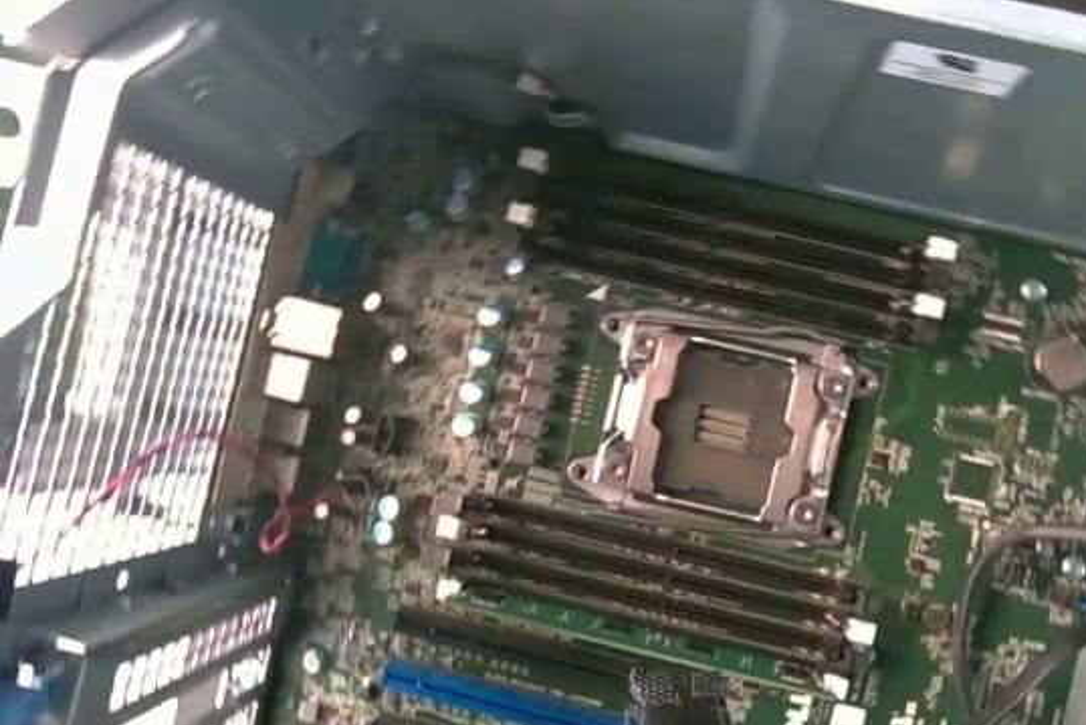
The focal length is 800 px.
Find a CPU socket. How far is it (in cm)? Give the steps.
Position in the image: (729, 415)
Edge pixels: (610, 401), (837, 450)
Span in pixels = √((837 − 610)² + (450 − 401)²) = 232 px
Real span ≈ 8.4 cm
Distance from the camera = focal length × real span ÷ span in pixels = 800 × 8.4 ÷ 232 = 29.0 cm
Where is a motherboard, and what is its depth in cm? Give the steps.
Position in the image: (667, 417)
Edge pixels: (309, 478), (966, 574)
Span in pixels = √((966 − 309)² + (574 − 478)²) = 664 px
Real span ≈ 24.7 cm
Distance from the camera = focal length × real span ÷ span in pixels = 800 × 24.7 ÷ 664 = 29.8 cm
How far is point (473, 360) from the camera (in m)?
0.293
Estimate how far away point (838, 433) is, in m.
0.288
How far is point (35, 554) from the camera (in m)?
0.194
